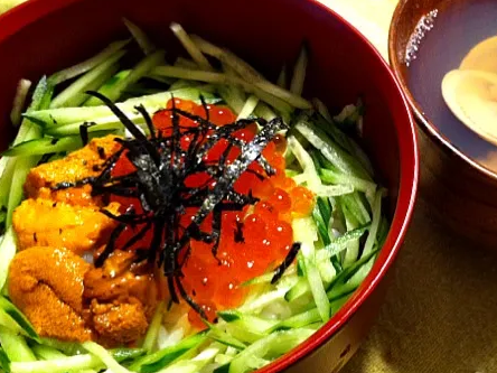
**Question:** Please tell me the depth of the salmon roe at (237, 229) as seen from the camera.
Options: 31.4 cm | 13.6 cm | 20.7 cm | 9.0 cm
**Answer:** 31.4 cm

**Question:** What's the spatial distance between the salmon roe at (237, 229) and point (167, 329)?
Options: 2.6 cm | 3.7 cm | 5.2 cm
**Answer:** 3.7 cm

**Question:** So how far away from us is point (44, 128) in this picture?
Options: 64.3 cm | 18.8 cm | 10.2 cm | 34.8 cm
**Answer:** 34.8 cm

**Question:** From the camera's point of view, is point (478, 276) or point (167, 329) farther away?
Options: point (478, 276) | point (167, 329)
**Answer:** point (478, 276)

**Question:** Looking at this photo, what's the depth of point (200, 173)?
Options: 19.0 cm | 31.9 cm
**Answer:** 31.9 cm

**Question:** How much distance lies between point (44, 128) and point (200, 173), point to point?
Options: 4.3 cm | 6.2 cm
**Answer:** 6.2 cm

